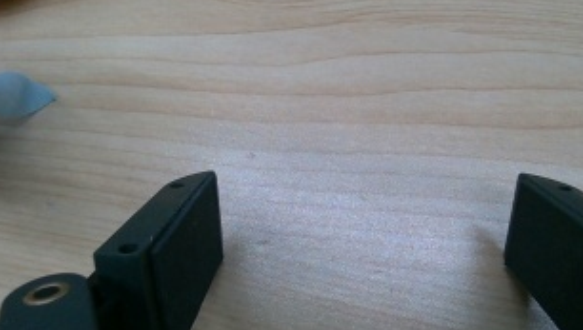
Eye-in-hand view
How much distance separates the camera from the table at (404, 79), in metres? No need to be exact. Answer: 0.13 metres
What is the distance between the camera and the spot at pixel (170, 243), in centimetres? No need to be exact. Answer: 7 centimetres
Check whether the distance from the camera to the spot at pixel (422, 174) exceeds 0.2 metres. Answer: no
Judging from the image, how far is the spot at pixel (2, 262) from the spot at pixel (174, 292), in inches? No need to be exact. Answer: 3 inches
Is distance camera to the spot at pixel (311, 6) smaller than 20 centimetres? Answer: yes
